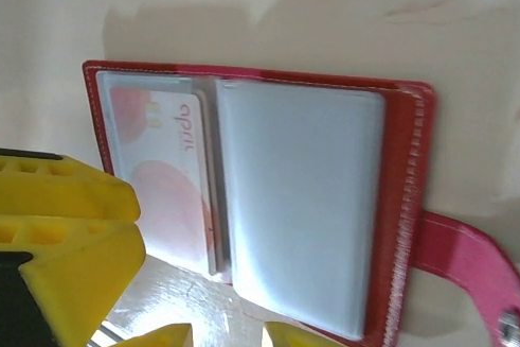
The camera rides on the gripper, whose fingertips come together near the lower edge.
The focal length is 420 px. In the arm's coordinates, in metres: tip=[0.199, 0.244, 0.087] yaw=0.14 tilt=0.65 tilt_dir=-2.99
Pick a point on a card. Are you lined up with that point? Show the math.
Card: pixel (166, 163)
Going straight down, the gripper lands at: (346, 222)
Offset right in the picture ≈ -0.085 m
Offset up in the picture ≈ -0.001 m
Picture right, in the arm's axes = (cos(yaw), sin(yaw)) = (cos(0.14), sin(0.14)) = (0.990, 0.140)
Picture up, in the arm's axes = (-sin(yaw), cos(yaw)) = (-0.140, 0.990)
Move = offset right × picture right + offset up × picture up = -0.085 × (0.990, 0.140) + (-0.001) × (-0.140, 0.990) = (-0.084, -0.013) m
New position = tip + move = (0.199, 0.244) + (-0.084, -0.013) = (0.115, 0.231) m
Length of the move = √((-0.084)² + (-0.013)²) = 0.085 m
Lined up (within 0.02 m)? 0.085 ≥ 0.02, so no
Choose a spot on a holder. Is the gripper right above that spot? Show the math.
Holder: pixel (405, 184)
Going straight down, the gripper lands at: (346, 222)
Offset right in the picture ≈ 0.016 m
Offset up in the picture ≈ 0.018 m
Picture right, in the arm's axes = (cos(yaw), sin(yaw)) = (cos(0.14), sin(0.14)) = (0.990, 0.140)
Picture up, in the arm's axes = (-sin(yaw), cos(yaw)) = (-0.140, 0.990)
Move = offset right × picture right + offset up × picture up = 0.016 × (0.990, 0.140) + 0.018 × (-0.140, 0.990) = (0.013, 0.020) m
New position = tip + move = (0.199, 0.244) + (0.013, 0.020) = (0.212, 0.264) m
Length of the move = √(0.013² + 0.020²) = 0.024 m
Lined up (within 0.02 m)? 0.024 ≥ 0.02, so no
